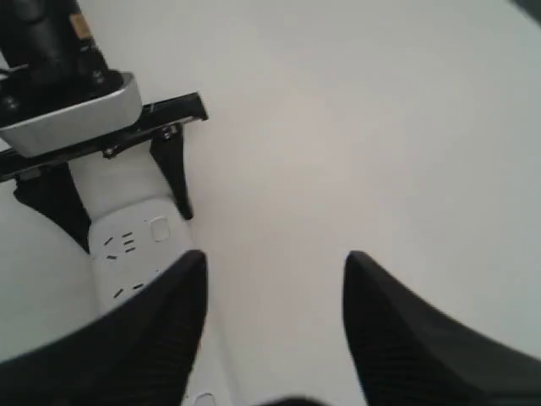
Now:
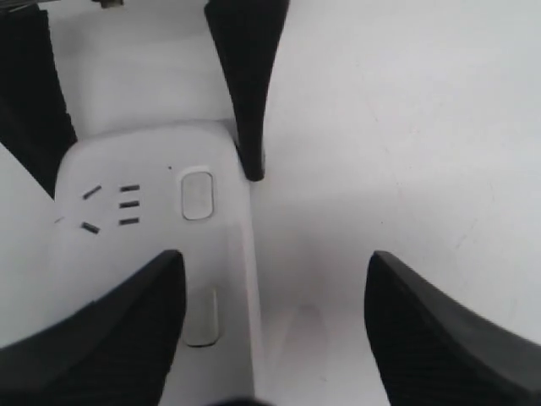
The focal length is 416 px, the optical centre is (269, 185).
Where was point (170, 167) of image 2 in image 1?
[145, 220]
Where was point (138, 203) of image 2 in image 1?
[133, 240]
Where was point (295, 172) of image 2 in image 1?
[209, 210]
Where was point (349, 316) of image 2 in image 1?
[246, 272]
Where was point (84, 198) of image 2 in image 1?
[104, 244]
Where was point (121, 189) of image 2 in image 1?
[123, 236]
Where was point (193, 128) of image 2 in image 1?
[153, 199]
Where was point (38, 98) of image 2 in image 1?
[73, 201]
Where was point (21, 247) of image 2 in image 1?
[69, 284]
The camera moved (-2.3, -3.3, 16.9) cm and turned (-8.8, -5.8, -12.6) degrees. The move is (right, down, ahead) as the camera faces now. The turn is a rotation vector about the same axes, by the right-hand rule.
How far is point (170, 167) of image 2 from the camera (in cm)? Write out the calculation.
In image 1: (145, 220)
Lens distortion: small
Without the rotation = (145, 220) rotated by (8.8, 5.8, 12.6) degrees = (191, 134)
Parallax in y = 134 - 167 = -33 px
Pixels from centre = 134 - 185 = -51 px
Depth = (focal length · move down - pixels from centre · move ahead) / parallax = (416 · (-3.3) - (-51) · 16.9) / (-33) = (-1372.8 - (-861.9)) / (-33) = -510.9 / (-33) = 15.5 cm
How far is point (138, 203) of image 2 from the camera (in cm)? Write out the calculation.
In image 1: (133, 240)
Lens distortion: small
Without the rotation = (133, 240) rotated by (8.8, 5.8, 12.6) degrees = (177, 150)
Parallax in y = 150 - 203 = -53 px
Pixels from centre = 150 - 185 = -35 px
Depth = (focal length · move down - pixels from centre · move ahead) / parallax = (416 · (-3.3) - (-35) · 16.9) / (-53) = (-1372.8 - (-591.5)) / (-53) = -781.3 / (-53) = 14.7 cm
